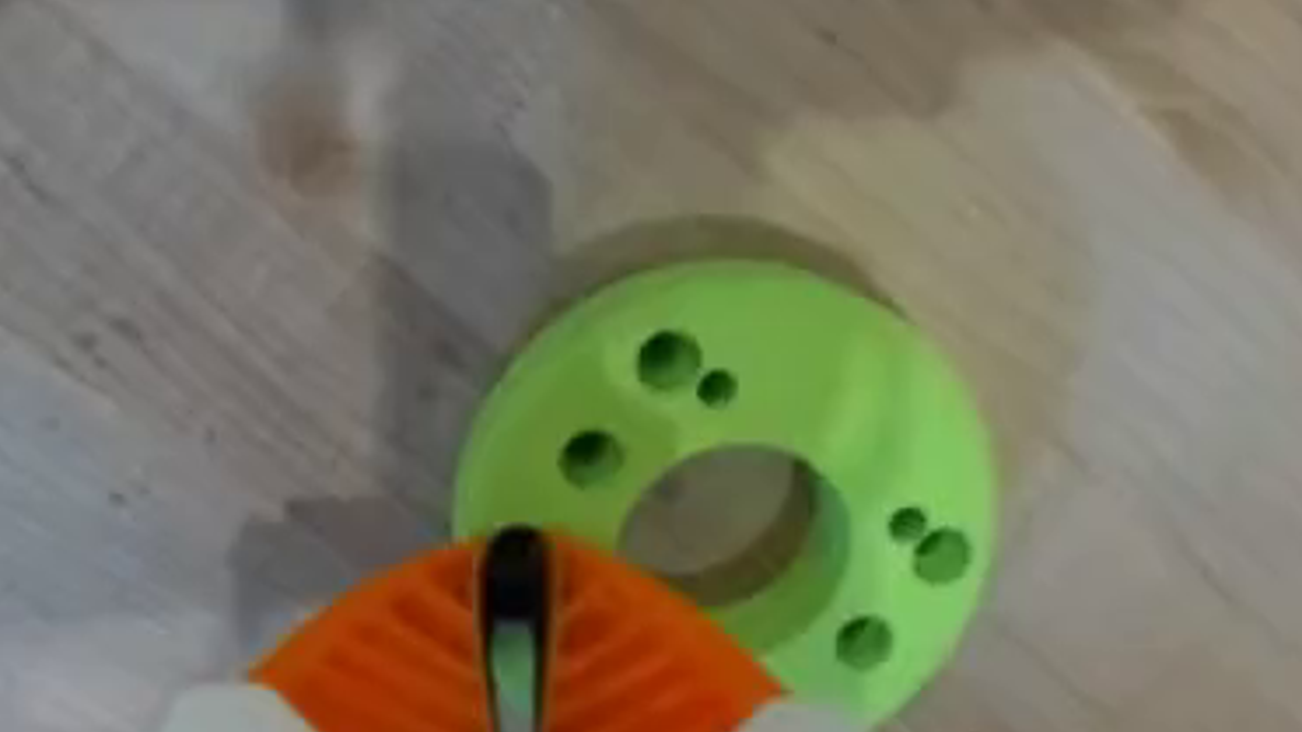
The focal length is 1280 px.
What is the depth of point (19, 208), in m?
0.195
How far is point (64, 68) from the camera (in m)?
0.188
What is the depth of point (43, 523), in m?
0.214
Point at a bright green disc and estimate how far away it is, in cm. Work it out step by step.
Pixel: (726, 355)
Opposite edges: (524, 351), (990, 570)
Apparent size = sqrt((990 - 524)^2 + (570 - 351)^2) = 515 px
Actual size: about 8.5 cm
Distance = focal length * actual size / apparent size = 1280 * 8.5 / 515 = 21.1 cm
